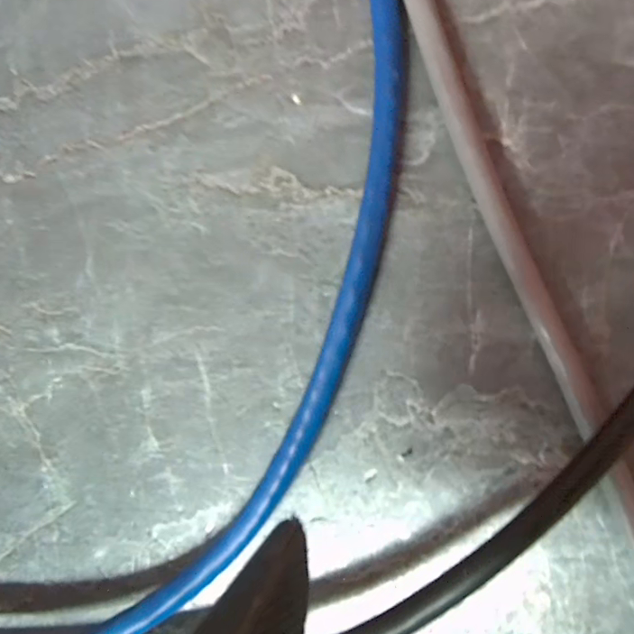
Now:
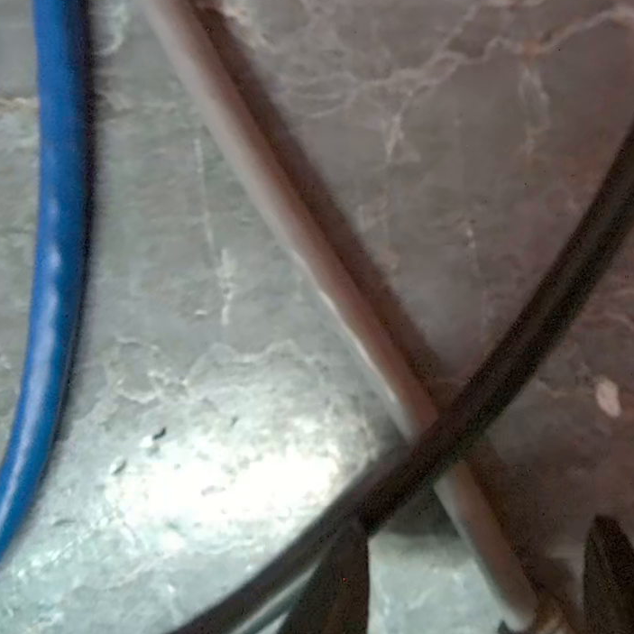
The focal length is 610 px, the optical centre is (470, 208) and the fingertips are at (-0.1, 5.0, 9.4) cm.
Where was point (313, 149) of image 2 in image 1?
[554, 243]
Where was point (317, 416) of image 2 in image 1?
[533, 451]
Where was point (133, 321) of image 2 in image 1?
[401, 360]
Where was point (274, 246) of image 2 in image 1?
[518, 311]
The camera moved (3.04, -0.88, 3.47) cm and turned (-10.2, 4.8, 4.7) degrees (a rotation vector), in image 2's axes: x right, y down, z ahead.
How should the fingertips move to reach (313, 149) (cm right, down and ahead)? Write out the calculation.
Same point in image 1: (554, 243)
Lens distortion: small
Without the rotation = (554, 243) rotated by (10.2, -4.8, -4.7) degrees = (501, 129)
Parallax in x = 501 − 313 = 188 px
Pixels from centre = 501 − 470 = 31 px
Depth = (focal length × move right − pixels from centre × move ahead) ÷ parallax = (610 × 3.04 − 31 × 3.47) ÷ 188 = (1854.4 − 107.57) ÷ 188 = 1746.83 ÷ 188 = 9.3 cm
Right of the camera = (x − centre x) × depth ÷ focal length = (313 − 470) × 9.3 ÷ 610 = -2.4 cm
Down from the camera = (y − centre y) × depth ÷ focal length = (149 − 208) × 9.3 ÷ 610 = -0.9 cm
Offset = (right, down, depth) − fingertips = (-2.4, -0.9, 9.3) − (-0.1, 5.0, 9.4) = (-2.3, -5.9, -0.1) cm
Between the fingers? no
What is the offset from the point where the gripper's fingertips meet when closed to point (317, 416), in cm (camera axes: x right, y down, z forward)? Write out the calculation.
Same point in image 1: (533, 451)
Lens distortion: small
Without the rotation = (533, 451) rotated by (10.2, -4.8, -4.7) degrees = (494, 328)
Parallax in x = 494 − 317 = 177 px
Pixels from centre = 494 − 470 = 24 px
Depth = (focal length × move right − pixels from centre × move ahead) ÷ parallax = (610 × 3.04 − 24 × 3.47) ÷ 177 = (1854.4 − 83.28) ÷ 177 = 1771.12 ÷ 177 = 10.0 cm
Right of the camera ≈ -2.5 cm
Down from the camera ≈ 3.2 cm
Offset = (right, down, depth) − fingertips = (-2.5, 3.2, 10.0) − (-0.1, 5.0, 9.4) = (-2.4, -1.8, 0.6) cm
Between the fingers? maybe
